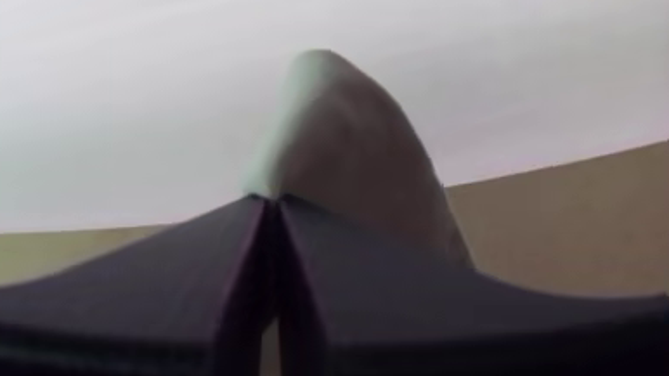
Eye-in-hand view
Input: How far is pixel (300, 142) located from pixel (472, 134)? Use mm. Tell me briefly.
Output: Around 483 mm.
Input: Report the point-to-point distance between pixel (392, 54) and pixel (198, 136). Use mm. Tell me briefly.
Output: About 210 mm, straight-line.
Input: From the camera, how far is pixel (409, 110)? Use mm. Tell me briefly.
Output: Roughly 563 mm from the viewpoint.
